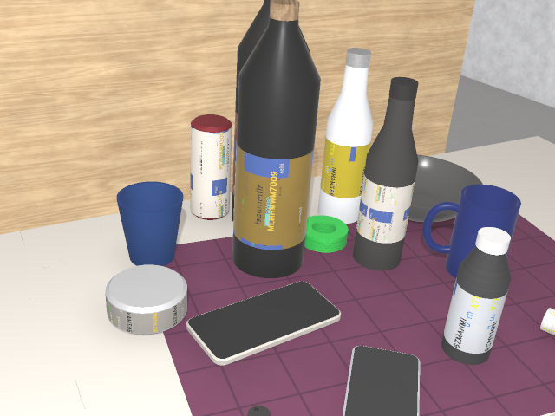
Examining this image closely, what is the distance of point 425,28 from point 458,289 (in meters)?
0.797

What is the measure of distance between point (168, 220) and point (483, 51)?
3651 mm

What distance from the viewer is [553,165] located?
1140 mm

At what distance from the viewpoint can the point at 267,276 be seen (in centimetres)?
79.5

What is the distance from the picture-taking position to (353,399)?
0.621 m

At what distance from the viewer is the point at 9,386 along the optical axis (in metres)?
0.620

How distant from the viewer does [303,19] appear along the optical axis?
118.5cm

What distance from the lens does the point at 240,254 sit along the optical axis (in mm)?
797

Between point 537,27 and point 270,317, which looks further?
point 537,27

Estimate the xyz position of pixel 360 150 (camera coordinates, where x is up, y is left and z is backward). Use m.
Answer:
(0.075, -0.107, -0.871)

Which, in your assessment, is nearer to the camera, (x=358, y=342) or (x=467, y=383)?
(x=467, y=383)

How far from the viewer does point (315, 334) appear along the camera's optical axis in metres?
0.711

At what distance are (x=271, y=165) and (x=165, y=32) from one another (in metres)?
0.457

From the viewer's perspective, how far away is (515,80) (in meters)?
3.903

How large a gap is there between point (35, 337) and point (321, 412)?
296 millimetres

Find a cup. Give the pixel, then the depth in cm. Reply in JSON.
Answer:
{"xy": [150, 227], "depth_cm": 76.1}

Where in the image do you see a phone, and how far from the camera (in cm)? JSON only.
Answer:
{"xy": [261, 321], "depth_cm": 71.1}

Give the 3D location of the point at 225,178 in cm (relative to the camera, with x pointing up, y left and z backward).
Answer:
(3.9, 6.8, -88.5)

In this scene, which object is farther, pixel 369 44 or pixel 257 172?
pixel 369 44
